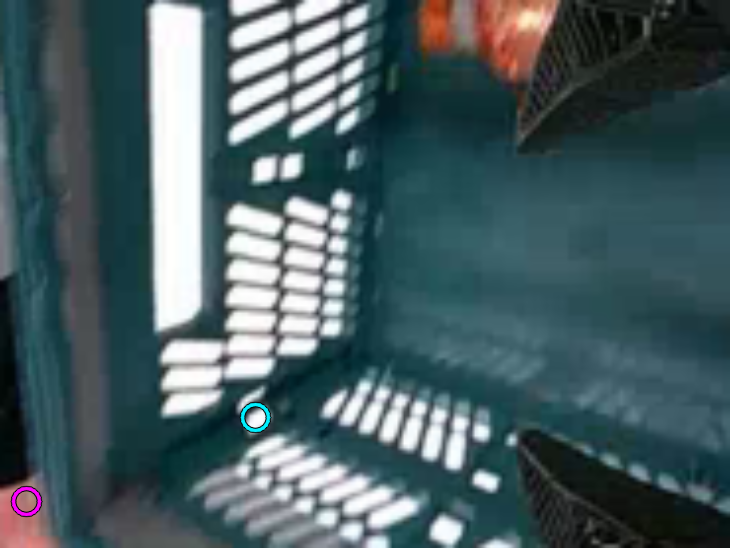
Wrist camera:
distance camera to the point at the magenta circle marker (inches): 102.1
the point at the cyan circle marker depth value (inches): 13.2
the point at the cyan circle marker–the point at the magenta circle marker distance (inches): 113.7
